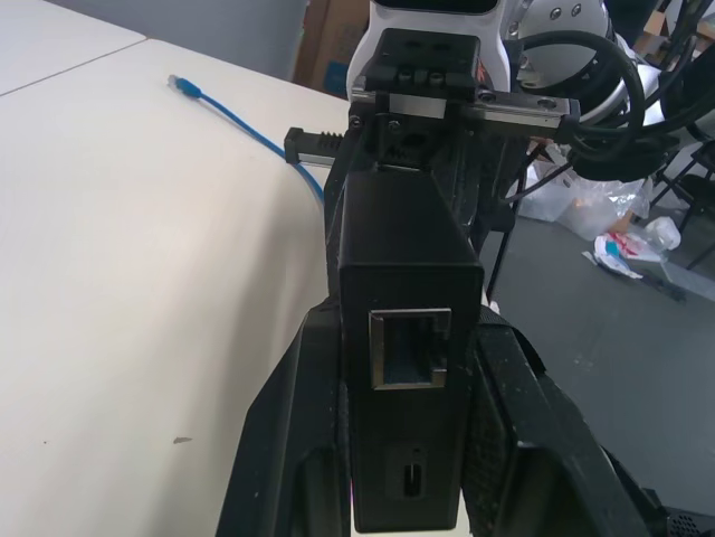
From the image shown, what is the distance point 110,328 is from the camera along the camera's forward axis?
0.666 ft

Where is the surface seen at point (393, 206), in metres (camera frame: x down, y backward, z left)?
(-0.012, -0.085, -0.007)

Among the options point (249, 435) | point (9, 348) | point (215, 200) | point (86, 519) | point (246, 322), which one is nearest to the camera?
point (249, 435)

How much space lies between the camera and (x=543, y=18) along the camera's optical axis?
0.714 ft

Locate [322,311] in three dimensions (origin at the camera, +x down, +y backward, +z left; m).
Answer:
(0.008, -0.085, 0.007)

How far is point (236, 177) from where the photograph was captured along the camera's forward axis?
0.339m

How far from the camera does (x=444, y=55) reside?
13.7 cm

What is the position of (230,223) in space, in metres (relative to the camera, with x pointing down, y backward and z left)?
(-0.031, -0.292, 0.084)

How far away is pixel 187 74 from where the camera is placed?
1.550ft

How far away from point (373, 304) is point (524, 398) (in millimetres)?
26

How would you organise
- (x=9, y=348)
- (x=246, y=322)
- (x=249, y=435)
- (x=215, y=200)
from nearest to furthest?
(x=249, y=435) → (x=9, y=348) → (x=246, y=322) → (x=215, y=200)

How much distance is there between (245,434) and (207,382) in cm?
14.8

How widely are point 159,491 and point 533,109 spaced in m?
0.181

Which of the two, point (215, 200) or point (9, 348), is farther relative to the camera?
point (215, 200)

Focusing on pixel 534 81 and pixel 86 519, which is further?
pixel 534 81

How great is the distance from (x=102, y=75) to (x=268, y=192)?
0.737ft

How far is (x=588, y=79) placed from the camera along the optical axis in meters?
0.244

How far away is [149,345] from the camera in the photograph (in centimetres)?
20.3

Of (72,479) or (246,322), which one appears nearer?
(72,479)

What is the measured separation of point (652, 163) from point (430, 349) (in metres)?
0.238

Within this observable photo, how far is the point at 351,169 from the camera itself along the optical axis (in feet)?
0.461

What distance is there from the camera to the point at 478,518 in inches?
2.79

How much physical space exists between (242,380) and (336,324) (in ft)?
0.456
